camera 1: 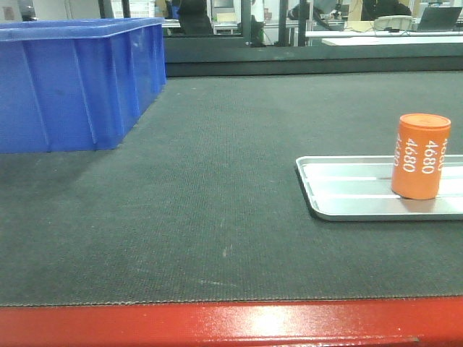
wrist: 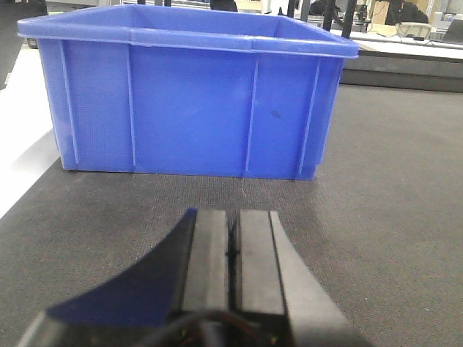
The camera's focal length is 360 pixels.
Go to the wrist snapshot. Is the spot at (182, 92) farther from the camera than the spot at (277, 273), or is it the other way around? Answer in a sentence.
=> The spot at (182, 92) is the farther one.
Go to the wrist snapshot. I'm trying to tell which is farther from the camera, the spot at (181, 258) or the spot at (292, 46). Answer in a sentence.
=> The spot at (292, 46), it's more distant.
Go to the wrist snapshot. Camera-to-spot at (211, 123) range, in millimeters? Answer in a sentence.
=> The camera is 421 mm from the spot at (211, 123).
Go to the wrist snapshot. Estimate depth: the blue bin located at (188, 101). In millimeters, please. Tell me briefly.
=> 405 mm from the camera.
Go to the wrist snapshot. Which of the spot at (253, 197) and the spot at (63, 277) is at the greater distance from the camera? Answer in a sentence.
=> The farther one is the spot at (253, 197).
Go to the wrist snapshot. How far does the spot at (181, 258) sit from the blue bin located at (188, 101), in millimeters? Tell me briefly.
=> Roughly 332 mm in a straight line.
